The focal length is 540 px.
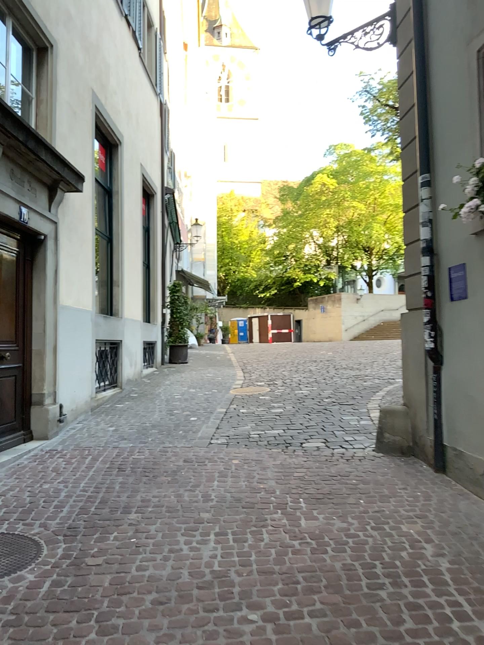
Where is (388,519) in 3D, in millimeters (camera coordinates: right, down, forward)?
(988, 1367, 3596)

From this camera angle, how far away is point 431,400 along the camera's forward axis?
4.75 m

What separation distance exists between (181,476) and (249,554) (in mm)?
1577

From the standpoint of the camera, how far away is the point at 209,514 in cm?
376

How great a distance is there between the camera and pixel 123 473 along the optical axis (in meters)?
4.68

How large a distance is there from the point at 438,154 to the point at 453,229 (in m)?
0.67

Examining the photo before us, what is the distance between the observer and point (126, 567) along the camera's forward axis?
119 inches

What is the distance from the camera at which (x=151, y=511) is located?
384 centimetres

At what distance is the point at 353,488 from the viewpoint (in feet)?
13.8

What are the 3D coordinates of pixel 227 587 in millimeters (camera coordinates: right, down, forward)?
(-73, 1411, 2783)

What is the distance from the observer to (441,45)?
4.29m

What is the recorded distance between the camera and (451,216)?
4.40 m

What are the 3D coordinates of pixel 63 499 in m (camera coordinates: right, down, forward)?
(-1.36, 1.41, 4.11)

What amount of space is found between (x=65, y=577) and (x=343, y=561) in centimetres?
154

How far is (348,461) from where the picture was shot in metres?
4.99

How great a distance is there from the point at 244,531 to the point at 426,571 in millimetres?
1128
